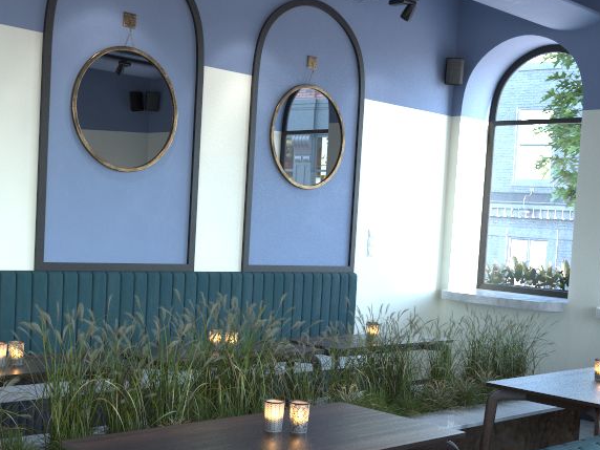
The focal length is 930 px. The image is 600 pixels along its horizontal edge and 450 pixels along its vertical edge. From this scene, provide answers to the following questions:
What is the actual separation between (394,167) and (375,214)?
50 centimetres

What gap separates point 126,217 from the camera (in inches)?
259

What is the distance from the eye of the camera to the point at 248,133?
24.1 ft

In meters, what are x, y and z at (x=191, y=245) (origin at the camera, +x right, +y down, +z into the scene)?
(-0.81, 0.16, 6.96)

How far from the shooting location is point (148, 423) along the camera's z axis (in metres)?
4.30

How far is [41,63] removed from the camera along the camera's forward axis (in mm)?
6088

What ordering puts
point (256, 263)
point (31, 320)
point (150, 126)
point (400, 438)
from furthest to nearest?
point (256, 263)
point (150, 126)
point (31, 320)
point (400, 438)

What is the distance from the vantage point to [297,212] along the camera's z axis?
7.75m

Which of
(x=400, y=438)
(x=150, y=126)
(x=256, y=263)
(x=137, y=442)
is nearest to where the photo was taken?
(x=137, y=442)

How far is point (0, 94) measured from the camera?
5901mm

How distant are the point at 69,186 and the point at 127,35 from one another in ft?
3.73

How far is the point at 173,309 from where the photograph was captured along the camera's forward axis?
6.80 metres

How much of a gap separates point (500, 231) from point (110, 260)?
432 centimetres

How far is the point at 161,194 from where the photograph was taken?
6.78m

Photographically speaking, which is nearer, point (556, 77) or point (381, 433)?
point (381, 433)

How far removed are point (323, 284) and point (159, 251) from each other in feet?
5.49

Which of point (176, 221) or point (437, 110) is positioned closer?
point (176, 221)

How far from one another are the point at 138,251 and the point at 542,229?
13.6ft

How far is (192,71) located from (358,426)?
3.88 m

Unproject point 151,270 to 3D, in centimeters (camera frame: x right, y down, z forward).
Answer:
(-107, 33, 671)

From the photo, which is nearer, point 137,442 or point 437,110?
point 137,442

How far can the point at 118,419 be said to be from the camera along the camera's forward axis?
13.4 feet

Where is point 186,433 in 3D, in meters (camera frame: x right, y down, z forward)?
(-0.43, 0.78, 3.44)
